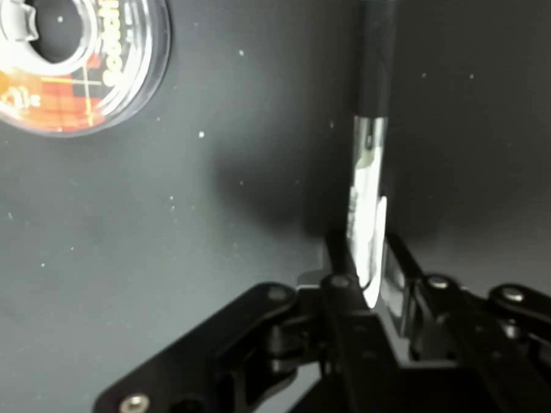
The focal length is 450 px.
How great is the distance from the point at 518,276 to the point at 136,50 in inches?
6.37

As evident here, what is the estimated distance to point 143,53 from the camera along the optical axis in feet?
0.445

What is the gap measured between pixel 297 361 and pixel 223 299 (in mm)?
64

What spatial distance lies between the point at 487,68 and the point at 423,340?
92mm

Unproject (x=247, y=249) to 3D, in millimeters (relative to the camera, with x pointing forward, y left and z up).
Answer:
(172, 11, -17)

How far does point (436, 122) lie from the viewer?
155mm

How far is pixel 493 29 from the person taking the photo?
14.5cm

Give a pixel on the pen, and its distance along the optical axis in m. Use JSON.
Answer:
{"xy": [370, 138], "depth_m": 0.150}

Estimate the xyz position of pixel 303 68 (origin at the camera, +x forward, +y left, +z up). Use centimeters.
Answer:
(14.9, -0.9, 4.6)

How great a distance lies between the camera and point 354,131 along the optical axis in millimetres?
153

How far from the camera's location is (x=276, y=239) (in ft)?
0.560

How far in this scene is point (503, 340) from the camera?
93 millimetres

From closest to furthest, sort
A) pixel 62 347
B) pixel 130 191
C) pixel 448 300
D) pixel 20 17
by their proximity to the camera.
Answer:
pixel 448 300 < pixel 20 17 < pixel 130 191 < pixel 62 347

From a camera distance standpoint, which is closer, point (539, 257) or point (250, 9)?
point (250, 9)

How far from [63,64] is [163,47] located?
0.098 ft

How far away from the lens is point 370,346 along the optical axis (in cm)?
9.2

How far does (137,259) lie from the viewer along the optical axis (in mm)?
174

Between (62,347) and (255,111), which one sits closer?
(255,111)
